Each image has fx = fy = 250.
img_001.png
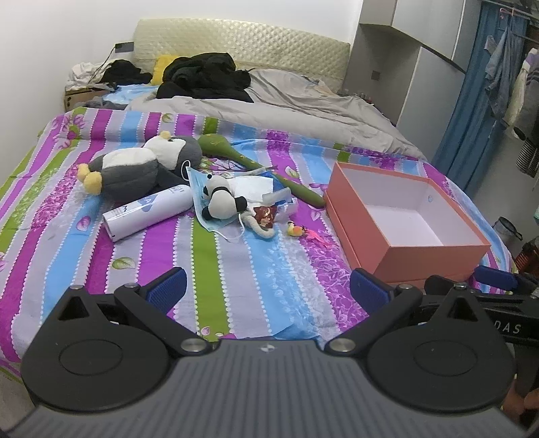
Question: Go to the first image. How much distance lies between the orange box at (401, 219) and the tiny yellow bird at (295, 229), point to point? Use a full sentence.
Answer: The tiny yellow bird at (295, 229) lies at a distance from the orange box at (401, 219) of about 14.1 inches.

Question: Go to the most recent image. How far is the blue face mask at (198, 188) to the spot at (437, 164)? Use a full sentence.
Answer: The segment joining the blue face mask at (198, 188) and the spot at (437, 164) has a length of 103.9 inches.

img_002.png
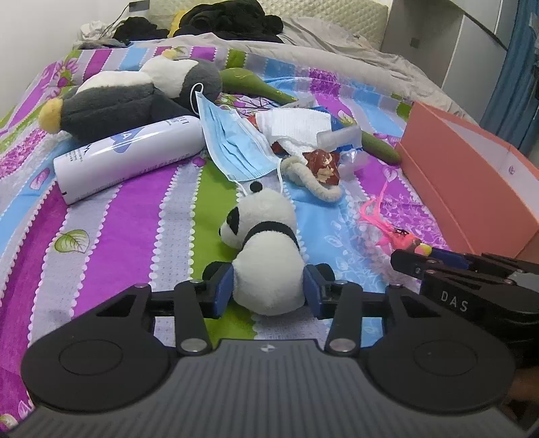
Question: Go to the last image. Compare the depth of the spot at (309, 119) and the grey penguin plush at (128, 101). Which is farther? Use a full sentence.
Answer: Of the spot at (309, 119) and the grey penguin plush at (128, 101), the camera is farther from the spot at (309, 119).

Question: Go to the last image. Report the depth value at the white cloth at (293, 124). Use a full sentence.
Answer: From the lens, the white cloth at (293, 124) is about 13.5 inches away.

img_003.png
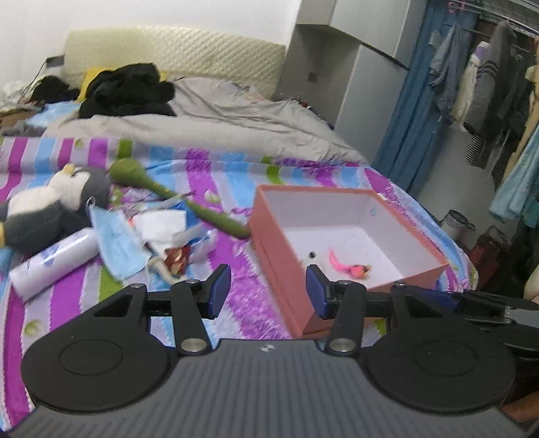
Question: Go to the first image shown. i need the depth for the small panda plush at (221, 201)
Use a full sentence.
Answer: The distance between the lens and the small panda plush at (221, 201) is 20.1 inches.

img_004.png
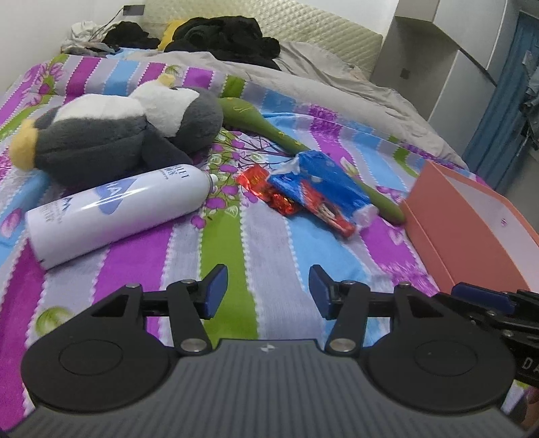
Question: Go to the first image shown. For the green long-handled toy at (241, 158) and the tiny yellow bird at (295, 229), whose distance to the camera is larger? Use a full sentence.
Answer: Looking at the green long-handled toy at (241, 158) and the tiny yellow bird at (295, 229), the one further back is the green long-handled toy.

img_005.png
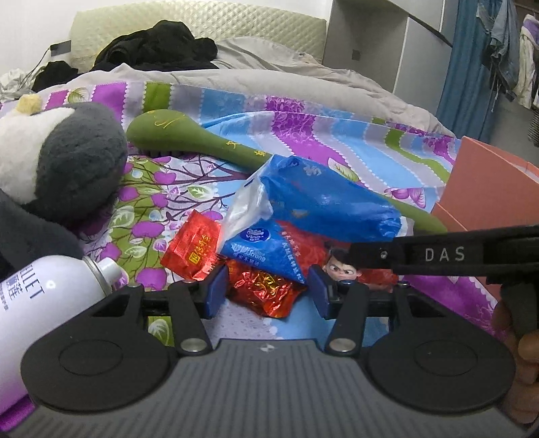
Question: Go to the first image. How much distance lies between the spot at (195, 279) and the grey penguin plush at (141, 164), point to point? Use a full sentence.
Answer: The spot at (195, 279) and the grey penguin plush at (141, 164) sit about 11.1 inches from each other.

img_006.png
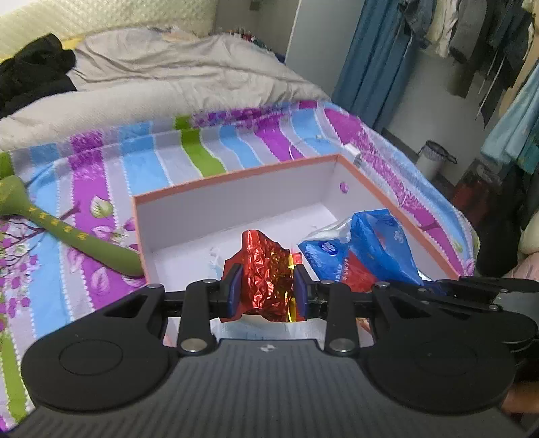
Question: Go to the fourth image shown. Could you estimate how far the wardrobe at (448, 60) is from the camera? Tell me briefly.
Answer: The depth of the wardrobe at (448, 60) is 52.6 inches.

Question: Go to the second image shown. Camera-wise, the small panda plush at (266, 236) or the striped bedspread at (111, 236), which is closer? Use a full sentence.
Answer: Measured from the camera, the closer of the small panda plush at (266, 236) and the striped bedspread at (111, 236) is the small panda plush.

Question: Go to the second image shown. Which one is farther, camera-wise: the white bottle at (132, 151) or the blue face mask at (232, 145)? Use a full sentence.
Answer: Measured from the camera, the farther of the white bottle at (132, 151) and the blue face mask at (232, 145) is the blue face mask.

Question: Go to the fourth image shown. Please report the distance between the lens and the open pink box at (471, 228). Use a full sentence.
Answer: The open pink box at (471, 228) is at a depth of 9.7 inches.

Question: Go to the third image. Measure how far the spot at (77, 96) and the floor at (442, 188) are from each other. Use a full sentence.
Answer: The estimated distance from the floor at (442, 188) to the spot at (77, 96) is 125.8 inches.

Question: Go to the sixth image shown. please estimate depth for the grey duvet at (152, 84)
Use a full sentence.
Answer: The photo places the grey duvet at (152, 84) at a depth of 21.6 inches.

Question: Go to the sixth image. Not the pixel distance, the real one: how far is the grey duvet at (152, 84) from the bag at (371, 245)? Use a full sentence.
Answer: Measured point to point, the grey duvet at (152, 84) and the bag at (371, 245) are 25.1 inches apart.

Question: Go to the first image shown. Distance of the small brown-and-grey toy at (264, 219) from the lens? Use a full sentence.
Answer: The depth of the small brown-and-grey toy at (264, 219) is 20.4 inches.

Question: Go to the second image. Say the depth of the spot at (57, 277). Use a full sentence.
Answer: The spot at (57, 277) has a depth from the camera of 6.3 inches.

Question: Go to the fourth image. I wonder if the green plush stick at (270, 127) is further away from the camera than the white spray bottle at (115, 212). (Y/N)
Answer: Y

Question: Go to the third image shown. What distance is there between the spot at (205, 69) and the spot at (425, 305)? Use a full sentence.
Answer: A straight line from the spot at (205, 69) to the spot at (425, 305) would be 81.6 inches long.

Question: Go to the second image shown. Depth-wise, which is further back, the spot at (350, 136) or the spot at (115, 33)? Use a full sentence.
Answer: Between the spot at (350, 136) and the spot at (115, 33), the more distant from the lens is the spot at (115, 33).

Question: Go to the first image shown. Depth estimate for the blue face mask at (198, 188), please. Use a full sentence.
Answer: As far as I can tell, the blue face mask at (198, 188) is 22.0 inches from the camera.

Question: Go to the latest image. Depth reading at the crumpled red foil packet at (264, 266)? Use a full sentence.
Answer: The photo places the crumpled red foil packet at (264, 266) at a depth of 5.9 inches.

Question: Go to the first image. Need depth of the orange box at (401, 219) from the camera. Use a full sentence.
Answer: The camera depth at the orange box at (401, 219) is 25.9 inches.

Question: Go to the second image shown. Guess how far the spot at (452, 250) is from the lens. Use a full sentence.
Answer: The camera sees the spot at (452, 250) at a depth of 9.9 inches.

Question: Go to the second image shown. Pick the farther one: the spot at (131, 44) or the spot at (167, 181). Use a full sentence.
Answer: Out of the spot at (131, 44) and the spot at (167, 181), the one further from the camera is the spot at (131, 44).

